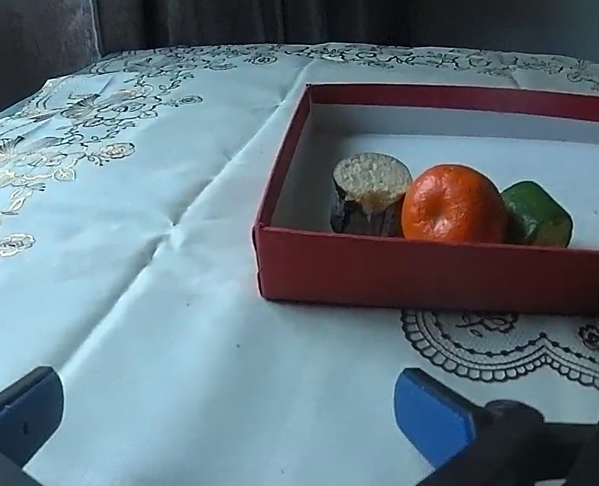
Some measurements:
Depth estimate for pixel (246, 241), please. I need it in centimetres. 25.9
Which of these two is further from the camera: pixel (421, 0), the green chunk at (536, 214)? pixel (421, 0)
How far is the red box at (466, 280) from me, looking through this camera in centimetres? 20.0
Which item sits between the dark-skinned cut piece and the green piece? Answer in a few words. The round orange fruit
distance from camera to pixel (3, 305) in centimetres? 22.1
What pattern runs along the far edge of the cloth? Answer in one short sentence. A pattern of flowers and leaves runs along the far edge.
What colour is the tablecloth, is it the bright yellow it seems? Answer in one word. White
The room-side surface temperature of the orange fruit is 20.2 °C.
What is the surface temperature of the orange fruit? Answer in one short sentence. The surface temperature of the orange fruit is 20.2 °C.
